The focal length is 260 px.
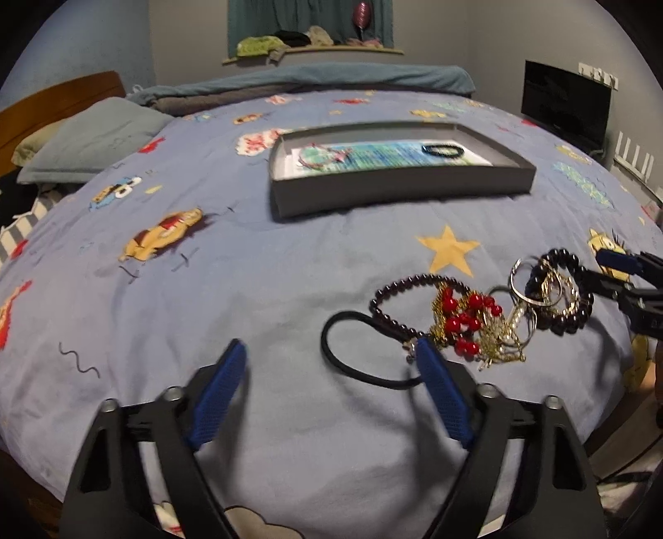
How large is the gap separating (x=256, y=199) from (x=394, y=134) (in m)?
0.242

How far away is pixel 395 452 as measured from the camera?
0.315 feet

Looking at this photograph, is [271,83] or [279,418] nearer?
[279,418]

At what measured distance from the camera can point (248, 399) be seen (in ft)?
0.367

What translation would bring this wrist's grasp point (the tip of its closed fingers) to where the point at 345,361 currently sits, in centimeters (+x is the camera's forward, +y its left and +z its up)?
(-0.4, -0.8, -1.1)

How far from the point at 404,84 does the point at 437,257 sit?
123.4cm

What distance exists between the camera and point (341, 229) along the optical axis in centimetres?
19.2

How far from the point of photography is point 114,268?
162mm

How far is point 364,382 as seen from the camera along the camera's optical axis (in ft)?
0.394

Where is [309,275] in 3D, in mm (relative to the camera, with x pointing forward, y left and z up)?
(157, 13, -1)

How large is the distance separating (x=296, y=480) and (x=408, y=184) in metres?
0.223

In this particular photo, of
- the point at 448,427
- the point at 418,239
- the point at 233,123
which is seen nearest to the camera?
the point at 448,427

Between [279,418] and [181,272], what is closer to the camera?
[279,418]

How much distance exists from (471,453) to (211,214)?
0.856 feet

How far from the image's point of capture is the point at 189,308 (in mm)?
138

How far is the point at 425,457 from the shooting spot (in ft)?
0.305

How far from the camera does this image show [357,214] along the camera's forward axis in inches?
8.04

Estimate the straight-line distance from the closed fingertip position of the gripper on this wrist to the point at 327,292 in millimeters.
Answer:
30

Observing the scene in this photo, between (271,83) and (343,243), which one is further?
(271,83)

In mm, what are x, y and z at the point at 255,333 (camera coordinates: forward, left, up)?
(131, 41, -32)

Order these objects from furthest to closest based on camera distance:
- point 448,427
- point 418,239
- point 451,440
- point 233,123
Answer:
point 233,123, point 418,239, point 451,440, point 448,427

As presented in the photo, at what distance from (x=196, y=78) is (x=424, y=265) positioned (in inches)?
98.25

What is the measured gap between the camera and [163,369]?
4.51 inches

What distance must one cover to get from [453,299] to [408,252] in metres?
0.048

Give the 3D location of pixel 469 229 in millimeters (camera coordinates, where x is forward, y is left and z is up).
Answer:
(187, -114, 37)

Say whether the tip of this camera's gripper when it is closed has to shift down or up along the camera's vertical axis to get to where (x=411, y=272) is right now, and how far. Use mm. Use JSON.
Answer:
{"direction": "up", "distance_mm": 36}

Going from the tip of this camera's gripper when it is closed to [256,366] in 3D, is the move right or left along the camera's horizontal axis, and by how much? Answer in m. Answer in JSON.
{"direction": "left", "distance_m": 0.039}
